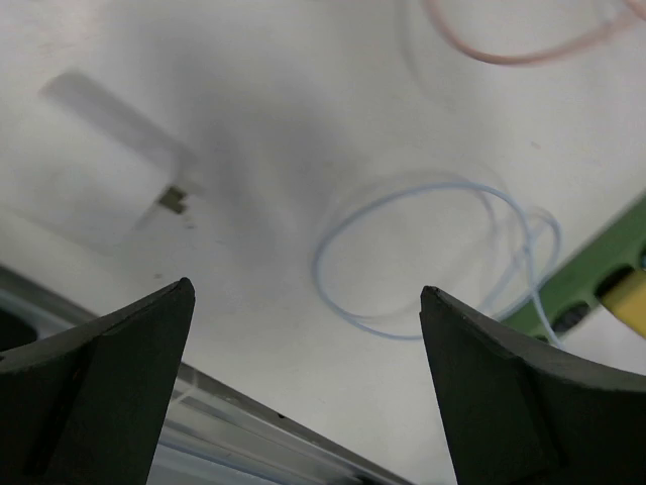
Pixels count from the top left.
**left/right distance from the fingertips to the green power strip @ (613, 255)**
24.6 centimetres to the right

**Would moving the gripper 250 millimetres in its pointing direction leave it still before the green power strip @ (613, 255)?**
nope

